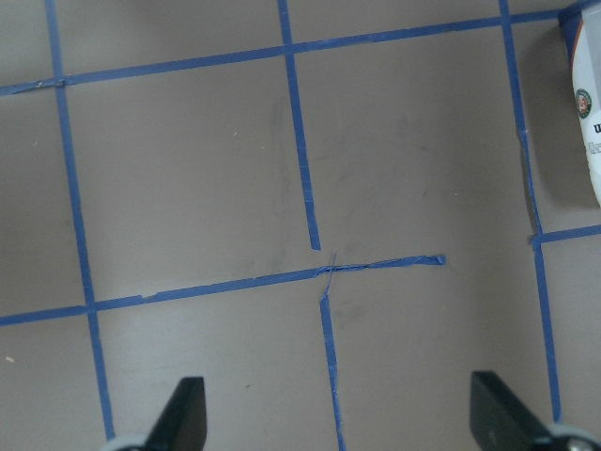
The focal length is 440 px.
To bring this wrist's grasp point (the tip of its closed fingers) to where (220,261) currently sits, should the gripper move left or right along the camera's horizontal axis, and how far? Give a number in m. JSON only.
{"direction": "left", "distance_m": 0.099}

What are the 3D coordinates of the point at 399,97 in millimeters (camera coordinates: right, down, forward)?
(104, -138, 465)

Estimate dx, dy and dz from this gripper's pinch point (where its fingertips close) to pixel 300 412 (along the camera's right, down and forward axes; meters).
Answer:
(-0.014, 0.141, 0.308)

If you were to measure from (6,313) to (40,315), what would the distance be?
37 millimetres

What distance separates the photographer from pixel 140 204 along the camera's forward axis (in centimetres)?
45.9

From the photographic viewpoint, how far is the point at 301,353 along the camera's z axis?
1.533 feet

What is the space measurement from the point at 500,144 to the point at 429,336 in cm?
22.1

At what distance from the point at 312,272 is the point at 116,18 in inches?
13.26

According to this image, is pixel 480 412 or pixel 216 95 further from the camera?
pixel 216 95

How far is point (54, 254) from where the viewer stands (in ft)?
1.50

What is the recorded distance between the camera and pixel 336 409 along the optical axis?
1.541ft

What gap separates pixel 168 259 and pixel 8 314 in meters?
0.18

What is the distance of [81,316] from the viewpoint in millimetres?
459

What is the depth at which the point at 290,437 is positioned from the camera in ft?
1.54

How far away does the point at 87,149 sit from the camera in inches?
17.97

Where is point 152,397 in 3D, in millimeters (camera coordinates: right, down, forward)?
(-159, 182, 464)

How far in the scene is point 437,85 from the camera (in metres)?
0.47

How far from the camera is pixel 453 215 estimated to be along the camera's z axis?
469 mm

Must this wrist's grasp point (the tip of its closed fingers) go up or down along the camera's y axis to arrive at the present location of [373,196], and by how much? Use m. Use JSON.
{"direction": "up", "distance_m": 0.090}

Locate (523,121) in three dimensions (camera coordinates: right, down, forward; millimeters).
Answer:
(239, -114, 470)

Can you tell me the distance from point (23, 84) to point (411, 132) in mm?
412

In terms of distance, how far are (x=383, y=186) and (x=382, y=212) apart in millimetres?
28

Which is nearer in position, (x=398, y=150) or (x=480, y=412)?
(x=480, y=412)

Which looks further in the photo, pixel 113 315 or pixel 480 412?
pixel 113 315

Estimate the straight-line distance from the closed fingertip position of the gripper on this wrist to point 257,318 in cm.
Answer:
31.3
